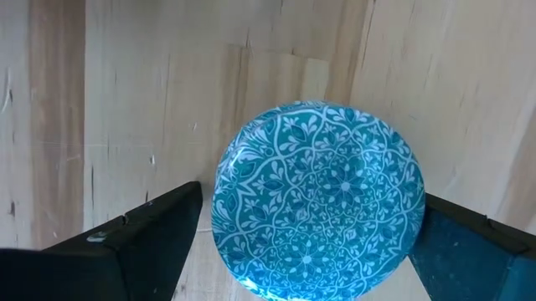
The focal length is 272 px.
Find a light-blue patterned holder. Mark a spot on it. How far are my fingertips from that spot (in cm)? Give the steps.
Where the fingertips would meet: pixel (295, 200), depth ≈ 11.0 cm
Light-blue patterned holder: pixel (319, 201), depth ≈ 7.9 cm
Ahead = object depth - fingertip depth = 7.9 - 11.0 = -3.1 cm
Right of the fingertips ≈ 0.4 cm
Down from the fingertips ≈ -0.5 cm
Distance = sqrt(ahead^2 + right^2 + down^2) = sqrt((-3.1)^2 + 0.4^2 + (-0.5)^2) = 3.2 cm
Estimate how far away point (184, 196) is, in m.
0.092
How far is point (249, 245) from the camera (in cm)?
8.0
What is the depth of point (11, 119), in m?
0.091
